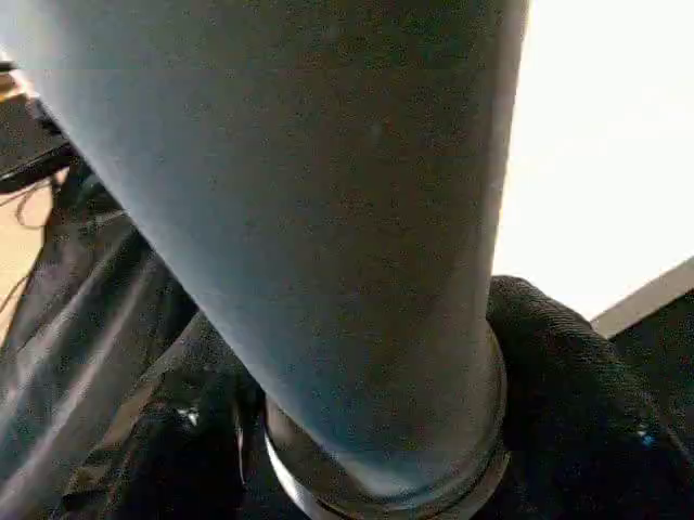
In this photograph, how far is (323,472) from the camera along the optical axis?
0.080 meters

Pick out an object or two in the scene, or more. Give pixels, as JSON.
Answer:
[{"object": "leg", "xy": [326, 218]}]

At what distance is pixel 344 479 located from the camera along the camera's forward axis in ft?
0.263
